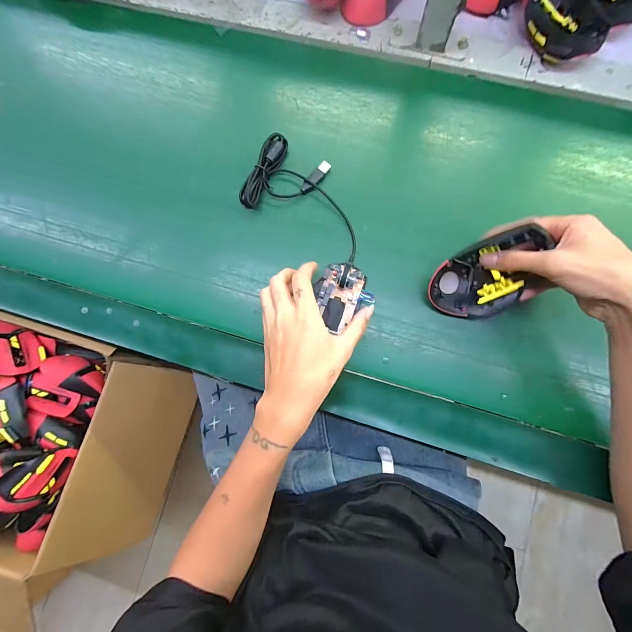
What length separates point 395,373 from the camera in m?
0.34

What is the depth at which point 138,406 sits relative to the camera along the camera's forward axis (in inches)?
20.58

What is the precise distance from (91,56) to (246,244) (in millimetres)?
347

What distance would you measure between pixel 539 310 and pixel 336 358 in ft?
0.83

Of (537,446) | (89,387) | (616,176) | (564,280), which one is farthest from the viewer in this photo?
(89,387)

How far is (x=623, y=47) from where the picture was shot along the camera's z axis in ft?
1.20

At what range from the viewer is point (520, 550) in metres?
0.97

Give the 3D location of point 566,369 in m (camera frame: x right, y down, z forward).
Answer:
(0.285, 0.061, 0.339)

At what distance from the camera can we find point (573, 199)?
0.35 m

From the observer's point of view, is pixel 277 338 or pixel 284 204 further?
pixel 284 204

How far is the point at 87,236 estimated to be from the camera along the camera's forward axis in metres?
0.38

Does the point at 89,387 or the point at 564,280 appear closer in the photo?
the point at 564,280

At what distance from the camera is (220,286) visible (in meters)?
0.36

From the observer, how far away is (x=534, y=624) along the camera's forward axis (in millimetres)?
900

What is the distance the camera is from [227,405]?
442 millimetres

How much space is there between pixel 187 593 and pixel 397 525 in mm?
207

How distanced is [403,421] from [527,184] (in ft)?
1.07

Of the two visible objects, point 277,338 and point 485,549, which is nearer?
point 277,338

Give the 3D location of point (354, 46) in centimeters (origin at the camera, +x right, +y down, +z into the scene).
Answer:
(5.0, -35.3, 38.9)

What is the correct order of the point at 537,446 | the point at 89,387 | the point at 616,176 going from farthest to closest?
1. the point at 89,387
2. the point at 616,176
3. the point at 537,446

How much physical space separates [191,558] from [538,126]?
611 mm

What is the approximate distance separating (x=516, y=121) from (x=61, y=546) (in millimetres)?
896

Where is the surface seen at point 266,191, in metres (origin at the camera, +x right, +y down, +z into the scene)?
(-0.061, -0.153, 0.365)
